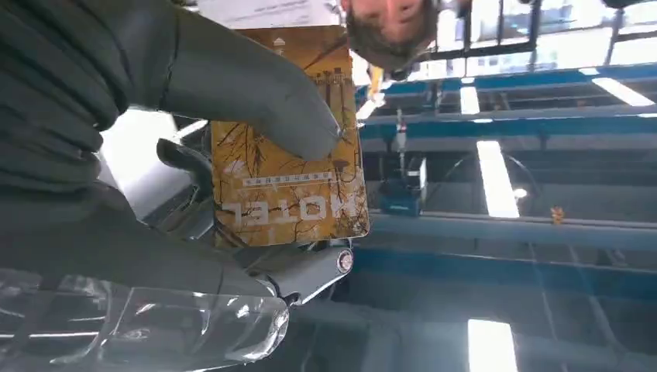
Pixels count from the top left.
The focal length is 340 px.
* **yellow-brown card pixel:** (273, 164)
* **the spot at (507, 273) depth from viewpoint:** 1.62 meters
